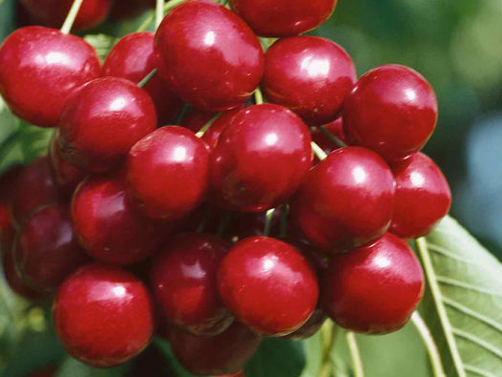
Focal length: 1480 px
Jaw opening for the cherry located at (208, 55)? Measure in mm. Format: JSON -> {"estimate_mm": 21}
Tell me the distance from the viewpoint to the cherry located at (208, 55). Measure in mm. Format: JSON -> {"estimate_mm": 267}
